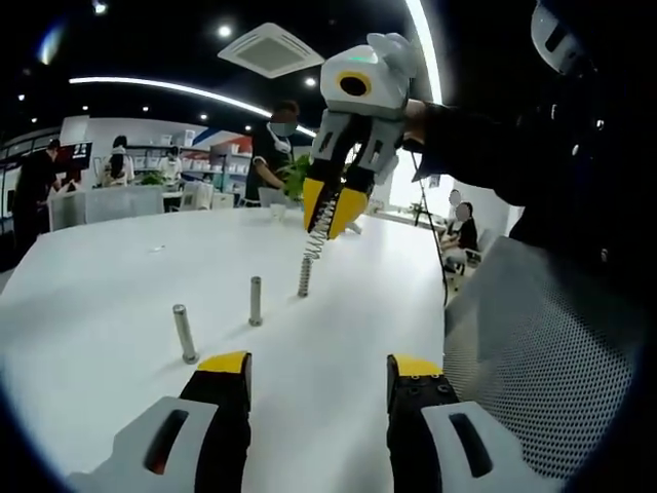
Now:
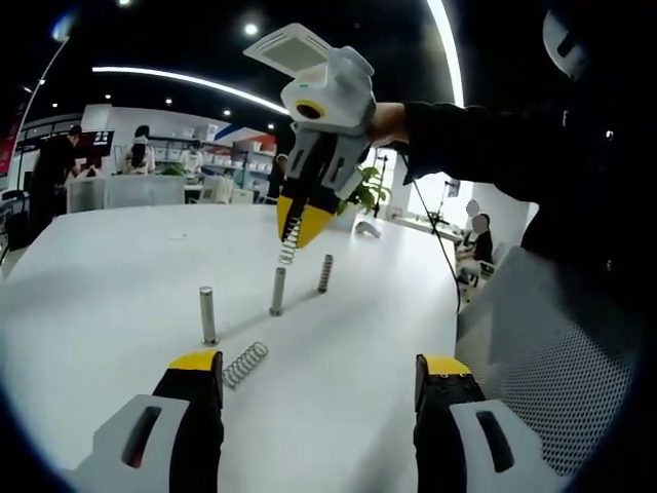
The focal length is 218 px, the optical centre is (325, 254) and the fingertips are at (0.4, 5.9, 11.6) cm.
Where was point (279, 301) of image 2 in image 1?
[258, 311]
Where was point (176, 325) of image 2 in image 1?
[158, 340]
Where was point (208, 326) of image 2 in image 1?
[186, 343]
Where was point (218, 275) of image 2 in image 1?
[198, 287]
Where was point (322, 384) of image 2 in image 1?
[306, 394]
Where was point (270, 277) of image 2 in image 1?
[247, 287]
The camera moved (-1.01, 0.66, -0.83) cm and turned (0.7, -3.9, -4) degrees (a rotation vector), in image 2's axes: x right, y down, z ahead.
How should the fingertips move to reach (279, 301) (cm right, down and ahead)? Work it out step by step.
In image 1: (258, 311)
Lens distortion: small
With the camera's turn undone = (258, 311) rotated by (-0.7, 3.9, 4) degrees = (270, 309)
Parallax in x = 270 − 279 = -9 px, too small to triangulate
Estimated depth ≈ 24.0 cm
Right of the camera ≈ -5.2 cm
Down from the camera ≈ 5.3 cm
From the fingertips = (right, down, depth) − fingertips = (-5.2, 5.3, 24.0) − (0.4, 5.9, 11.6) = (-5.6, -0.6, 12.4) cm
Between the fingers? no
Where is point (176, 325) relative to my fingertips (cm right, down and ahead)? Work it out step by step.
In image 1: (158, 340)
Lens distortion: too large to triangulate
Estimated depth ≈ 17.9 cm
Right of the camera ≈ -15.5 cm
Down from the camera ≈ 7.3 cm
From the fingertips = (right, down, depth) − fingertips = (-15.5, 7.3, 17.9) − (0.4, 5.9, 11.6) = (-15.9, 1.4, 6.3) cm
Between the fingers? no
